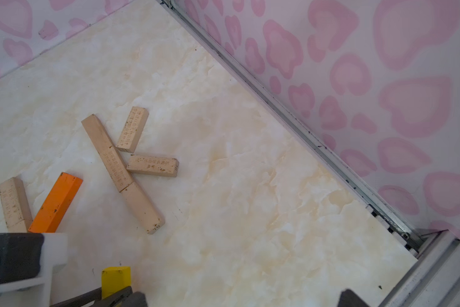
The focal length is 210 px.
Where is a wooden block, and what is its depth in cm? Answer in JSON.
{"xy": [139, 113], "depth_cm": 35.7}
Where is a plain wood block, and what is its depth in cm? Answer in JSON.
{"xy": [147, 214], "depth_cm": 30.0}
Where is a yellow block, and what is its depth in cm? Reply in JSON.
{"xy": [116, 276], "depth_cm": 25.0}
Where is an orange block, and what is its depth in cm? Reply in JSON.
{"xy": [50, 215], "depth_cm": 30.6}
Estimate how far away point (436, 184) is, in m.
0.27
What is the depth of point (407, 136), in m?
0.26
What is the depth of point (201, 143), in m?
0.35
